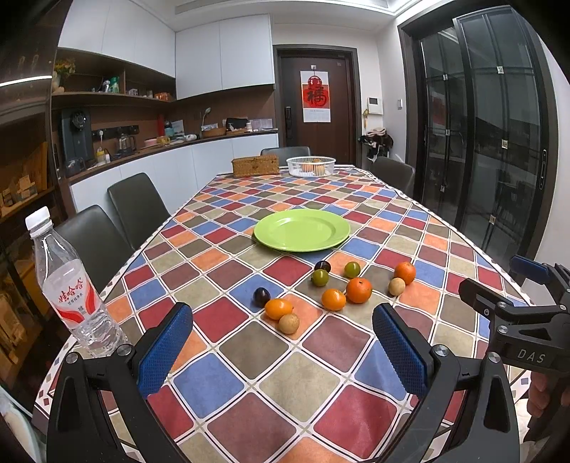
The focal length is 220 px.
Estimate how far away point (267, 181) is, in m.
1.03
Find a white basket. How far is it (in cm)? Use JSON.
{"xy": [310, 166], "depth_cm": 100.4}
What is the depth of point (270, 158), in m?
1.13
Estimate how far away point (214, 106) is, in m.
2.02
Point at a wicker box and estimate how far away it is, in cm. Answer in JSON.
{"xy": [255, 166], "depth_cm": 113.6}
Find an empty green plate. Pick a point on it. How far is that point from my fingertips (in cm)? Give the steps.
Where the fingertips would meet: pixel (282, 299), depth ≈ 13.1 cm
Empty green plate: pixel (301, 230), depth ≈ 52.4 cm
Forward = object depth − fingertip depth = 52.4 − 13.1 = 39.3 cm
Right of the fingertips ≈ 4.5 cm
Down from the fingertips ≈ -6.4 cm
Total distance = √(forward² + right² + down²) = √(39.3² + 4.5² + (-6.4)²) = 40.1 cm
